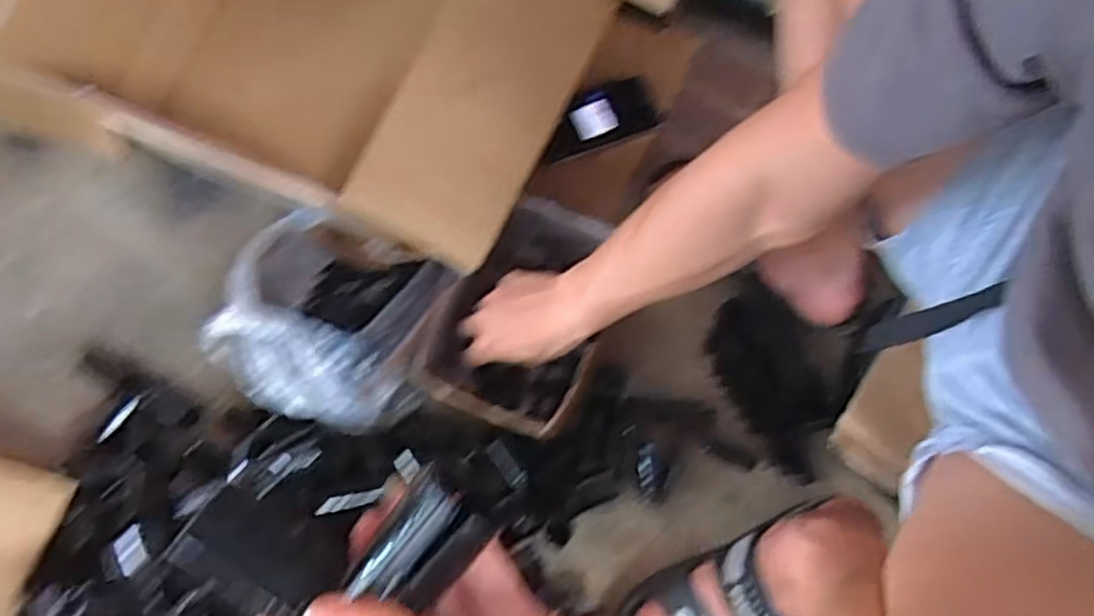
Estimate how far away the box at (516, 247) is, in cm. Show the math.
Opposite edges: (566, 208), (476, 416)
True size ≈ 22.5 cm
Apparent size = √((566 - 476)² + (416 - 208)²) = 227 px
Focal length ≈ 770 px
Distance from the camera = focal length · true size / apparent size = 770 · 22.5 / 227 = 76.3 cm
